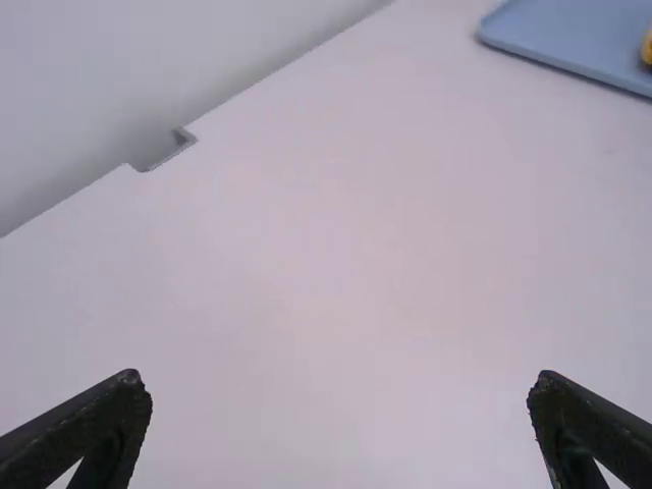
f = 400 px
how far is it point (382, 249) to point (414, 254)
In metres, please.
0.024
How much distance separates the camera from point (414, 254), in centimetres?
30.3
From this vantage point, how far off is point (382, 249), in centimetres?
30.7
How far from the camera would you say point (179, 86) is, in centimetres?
41.0
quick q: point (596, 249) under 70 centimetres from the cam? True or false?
true
